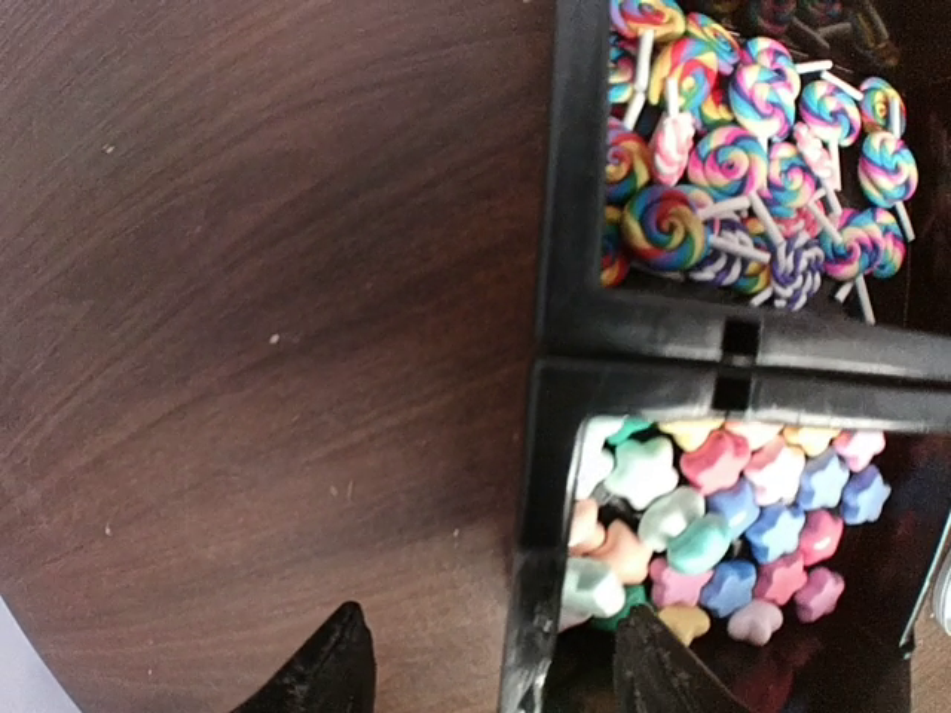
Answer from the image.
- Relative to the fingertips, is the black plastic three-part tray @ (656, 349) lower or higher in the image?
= higher
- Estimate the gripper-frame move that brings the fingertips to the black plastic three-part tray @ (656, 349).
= right 2.6 centimeters, up 5.8 centimeters, forward 1.0 centimeters
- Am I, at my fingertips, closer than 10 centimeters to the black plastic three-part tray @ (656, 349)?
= yes
